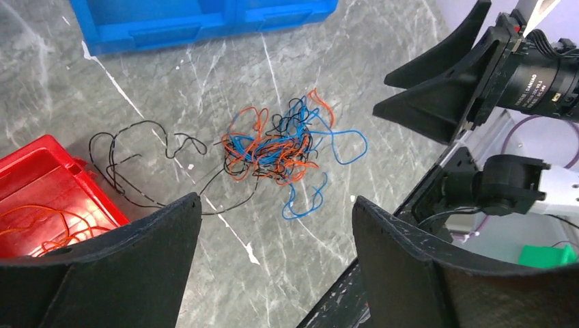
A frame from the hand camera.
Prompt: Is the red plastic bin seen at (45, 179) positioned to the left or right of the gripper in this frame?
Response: left

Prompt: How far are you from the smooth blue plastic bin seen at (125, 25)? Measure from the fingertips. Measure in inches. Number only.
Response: 10

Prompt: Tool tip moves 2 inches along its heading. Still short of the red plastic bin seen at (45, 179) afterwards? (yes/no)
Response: Yes.

